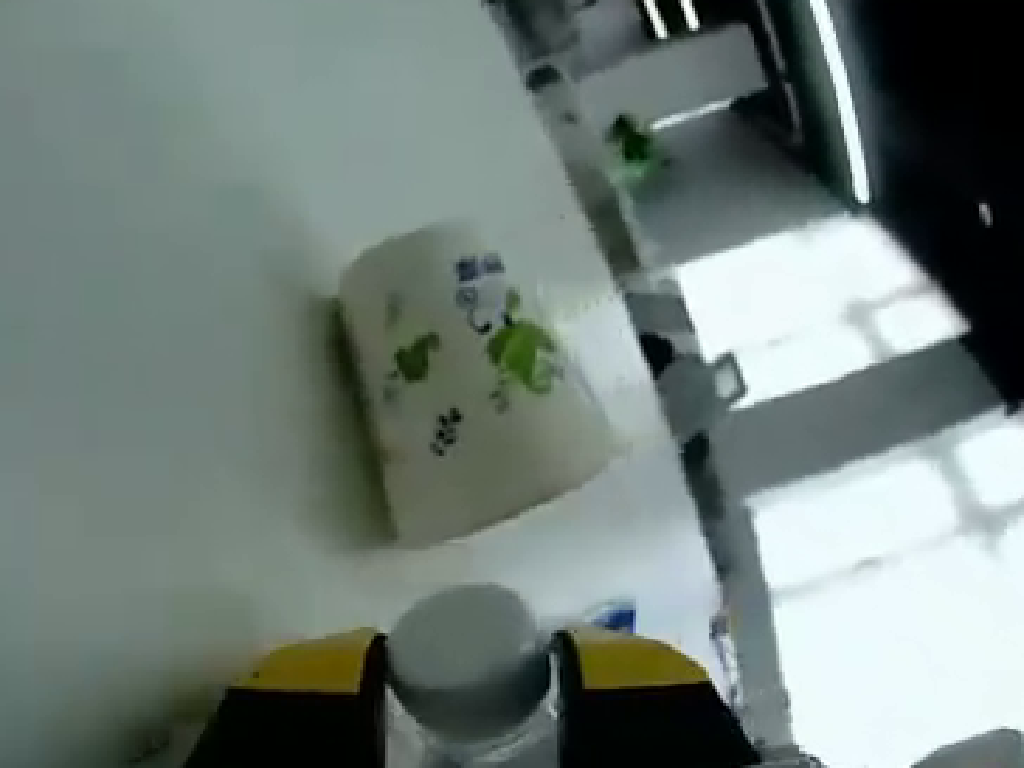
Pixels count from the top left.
**Question:** Can you confirm whether the paper cup is narrower than 12 centimeters?
A) Yes
B) No
**Answer:** A

**Question:** If someone dragged the white cap near (465, 651) to the thin white strip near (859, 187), would that drag bring the object closer to the camera or farther from it?
A) closer
B) farther
**Answer:** B

**Question:** With respect to the camera, is the thin white strip moved farther or closer when it's brought to the paper cup?
A) farther
B) closer
**Answer:** B

**Question:** Tell me whether the paper cup needs to go down or up in the image to reach the white cap near (465, 651).
A) up
B) down
**Answer:** B

**Question:** Look at the white cap near (465, 651): is the thin white strip to its left or its right in the photo?
A) left
B) right
**Answer:** B

**Question:** What horizontal direction, left or right, takes the paper cup to the thin white strip in this picture?
A) right
B) left
**Answer:** A

**Question:** Considering only the image's vertical axis, to reach the paper cup, which way does the thin white strip need to move?
A) down
B) up
**Answer:** A

